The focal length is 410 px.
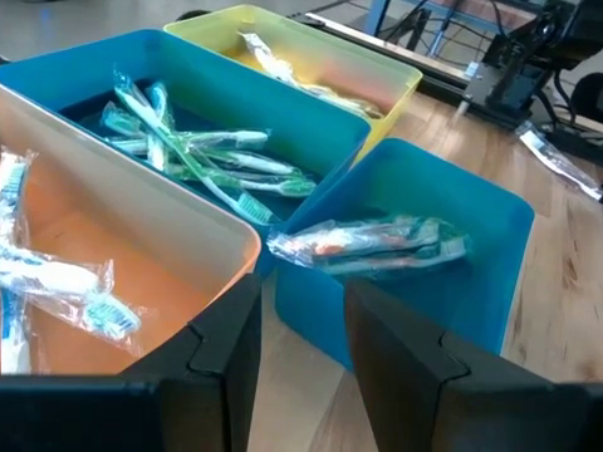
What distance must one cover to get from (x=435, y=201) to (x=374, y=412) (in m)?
0.290

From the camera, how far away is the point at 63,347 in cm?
21.4

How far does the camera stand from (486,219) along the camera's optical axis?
0.340 meters

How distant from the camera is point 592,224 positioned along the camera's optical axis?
45.8 cm

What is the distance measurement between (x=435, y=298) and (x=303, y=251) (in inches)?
5.82

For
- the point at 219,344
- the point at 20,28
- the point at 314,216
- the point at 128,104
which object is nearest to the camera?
the point at 219,344

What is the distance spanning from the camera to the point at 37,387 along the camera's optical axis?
0.032 meters

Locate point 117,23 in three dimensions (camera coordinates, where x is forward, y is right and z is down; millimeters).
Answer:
(2739, -1291, -1425)

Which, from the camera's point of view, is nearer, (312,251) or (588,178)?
(312,251)

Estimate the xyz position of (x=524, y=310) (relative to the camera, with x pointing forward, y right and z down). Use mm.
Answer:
(332, 173, 66)

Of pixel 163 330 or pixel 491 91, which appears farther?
pixel 491 91

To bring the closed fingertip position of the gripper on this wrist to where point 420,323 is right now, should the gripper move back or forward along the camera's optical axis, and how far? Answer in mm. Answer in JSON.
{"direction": "back", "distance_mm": 32}

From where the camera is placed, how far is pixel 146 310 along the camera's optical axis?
0.239 m

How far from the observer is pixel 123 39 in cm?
37.5

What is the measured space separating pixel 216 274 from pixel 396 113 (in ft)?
0.974

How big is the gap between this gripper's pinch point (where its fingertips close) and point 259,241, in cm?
10.8

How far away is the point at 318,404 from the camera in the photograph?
23.1 cm

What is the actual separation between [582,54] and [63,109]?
0.593m

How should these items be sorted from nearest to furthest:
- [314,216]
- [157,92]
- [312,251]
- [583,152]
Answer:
[312,251] → [314,216] → [157,92] → [583,152]

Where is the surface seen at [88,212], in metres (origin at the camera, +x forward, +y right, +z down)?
(0.282, -0.155, -0.010)

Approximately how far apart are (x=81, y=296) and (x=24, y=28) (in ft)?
9.800

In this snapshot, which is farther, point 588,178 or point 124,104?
point 588,178

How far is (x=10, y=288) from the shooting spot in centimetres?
20.3

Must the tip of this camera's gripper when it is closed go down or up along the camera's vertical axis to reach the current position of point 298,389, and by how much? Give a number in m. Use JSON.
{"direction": "down", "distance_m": 0.075}

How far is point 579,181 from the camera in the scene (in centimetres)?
51.4

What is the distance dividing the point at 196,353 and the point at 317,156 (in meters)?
0.334

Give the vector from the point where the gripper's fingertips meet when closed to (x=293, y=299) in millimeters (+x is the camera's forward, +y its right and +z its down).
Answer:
(134, -6, 24)
